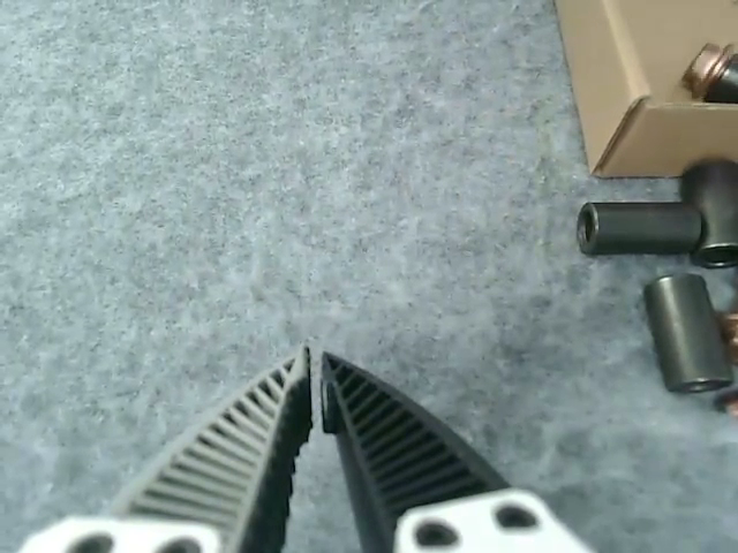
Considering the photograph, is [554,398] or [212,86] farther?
[212,86]

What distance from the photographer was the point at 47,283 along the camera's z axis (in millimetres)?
199

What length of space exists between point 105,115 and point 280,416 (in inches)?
7.59

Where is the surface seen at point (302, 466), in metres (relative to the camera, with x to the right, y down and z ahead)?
(-0.020, 0.057, 0.161)

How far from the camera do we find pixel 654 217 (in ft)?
0.560

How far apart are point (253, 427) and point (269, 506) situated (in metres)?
0.017

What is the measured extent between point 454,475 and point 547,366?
9.0 cm

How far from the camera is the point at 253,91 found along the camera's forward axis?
0.231m

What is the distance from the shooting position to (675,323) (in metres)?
0.159

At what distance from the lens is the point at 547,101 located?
20.9cm

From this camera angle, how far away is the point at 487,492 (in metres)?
0.083

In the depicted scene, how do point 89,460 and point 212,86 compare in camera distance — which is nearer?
point 89,460

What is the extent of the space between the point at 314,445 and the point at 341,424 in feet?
0.197

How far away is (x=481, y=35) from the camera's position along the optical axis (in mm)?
229

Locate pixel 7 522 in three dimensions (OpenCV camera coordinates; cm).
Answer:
(-11.6, 7.8, 16.6)

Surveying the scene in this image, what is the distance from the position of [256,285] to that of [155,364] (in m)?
0.044

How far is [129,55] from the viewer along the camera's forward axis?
0.250 metres

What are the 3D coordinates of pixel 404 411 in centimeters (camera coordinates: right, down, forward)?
(0.7, 2.7, 10.5)

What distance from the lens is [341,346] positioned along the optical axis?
0.578ft
